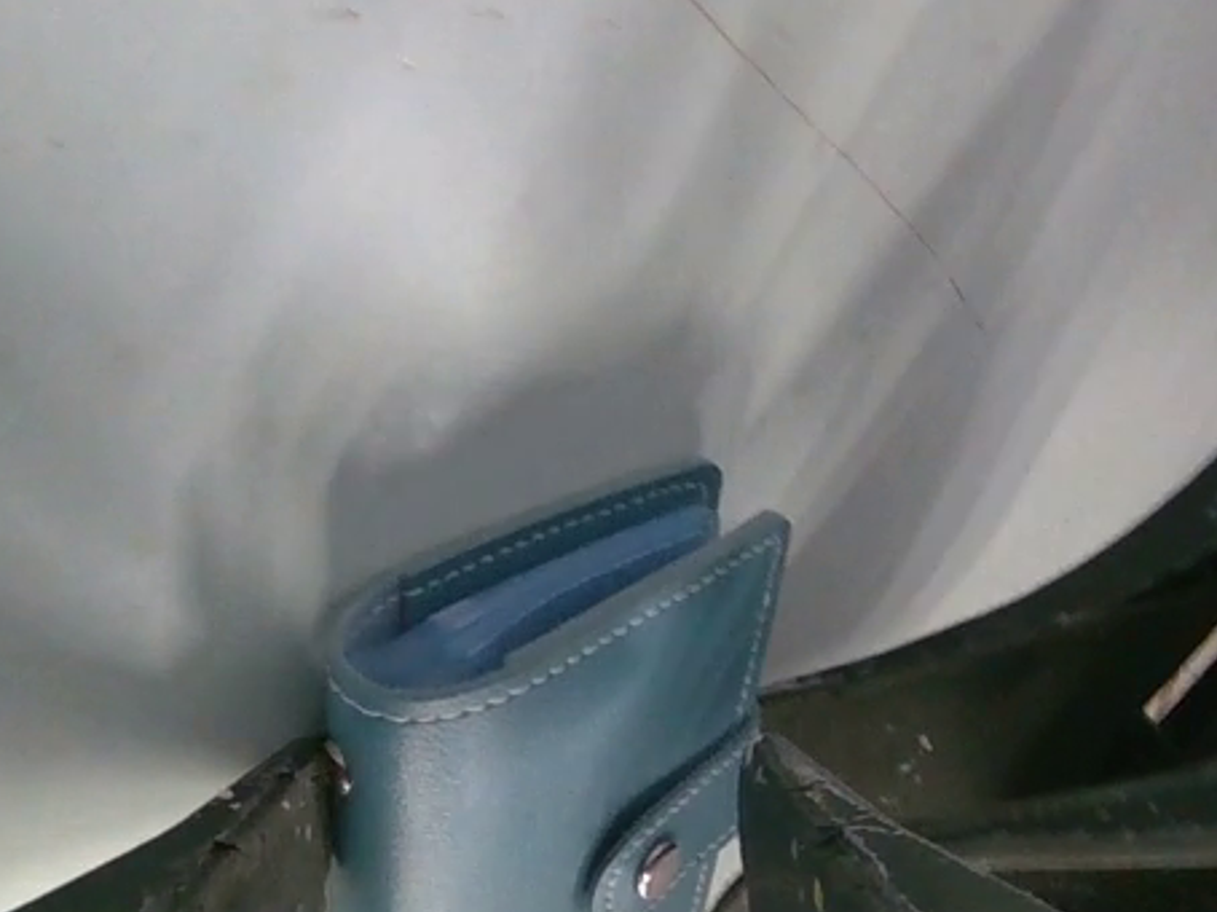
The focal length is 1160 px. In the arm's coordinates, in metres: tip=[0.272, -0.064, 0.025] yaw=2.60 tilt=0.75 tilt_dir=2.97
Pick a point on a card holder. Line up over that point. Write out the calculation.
Card holder: pixel (548, 655)
Spot straight below the gripper: (532, 758)
Offset right in the picture ~ 0.002 m
Offset up in the picture ~ 0.016 m
Picture right, in the arm's axes = (cos(yaw), sin(yaw)) = (cos(2.60), sin(2.60)) = (-0.857, 0.516)
Picture up, in the arm's axes = (-sin(yaw), cos(yaw)) = (-0.516, -0.857)
Move = offset right * picture right + offset up * picture up = 0.002 * (-0.857, 0.516) + 0.016 * (-0.516, -0.857) = (-0.010, -0.013) m
Goal = tip + move = (0.272, -0.064) + (-0.010, -0.013) = (0.262, -0.077) m
Distance to move = sqrt((-0.010)**2 + (-0.013)**2) = 0.016 m
Lined up already (within 0.02 m)? 0.016 < 0.02, so yes
